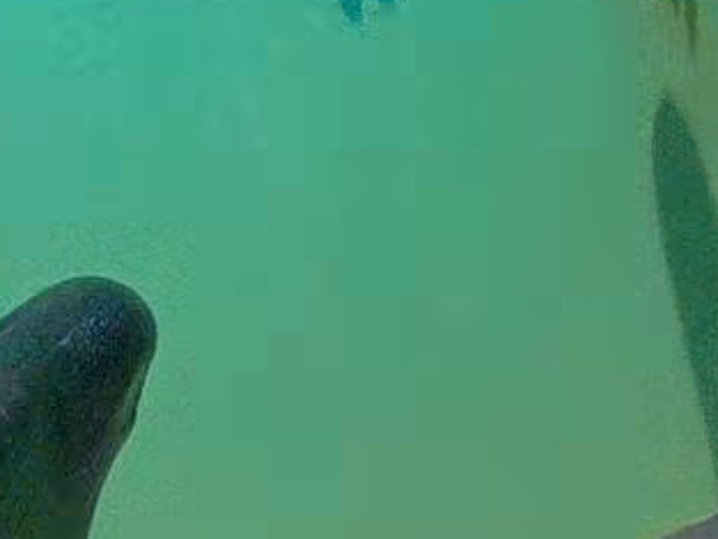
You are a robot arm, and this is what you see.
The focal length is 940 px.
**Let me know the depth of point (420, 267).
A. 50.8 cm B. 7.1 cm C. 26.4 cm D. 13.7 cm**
C

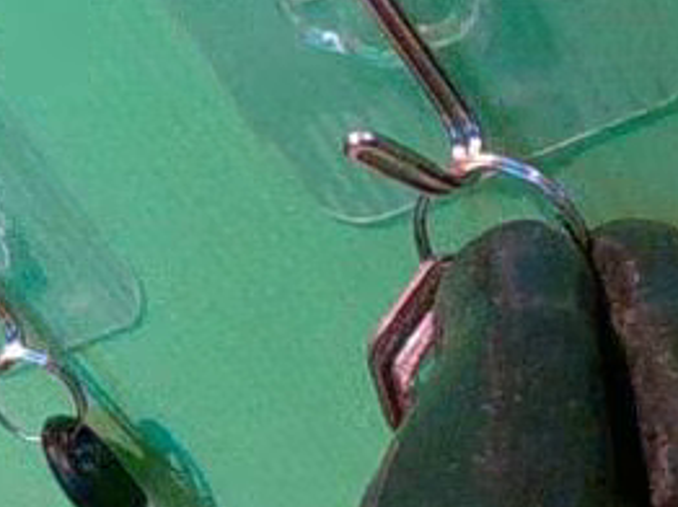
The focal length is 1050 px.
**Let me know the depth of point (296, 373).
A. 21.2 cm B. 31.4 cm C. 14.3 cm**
C

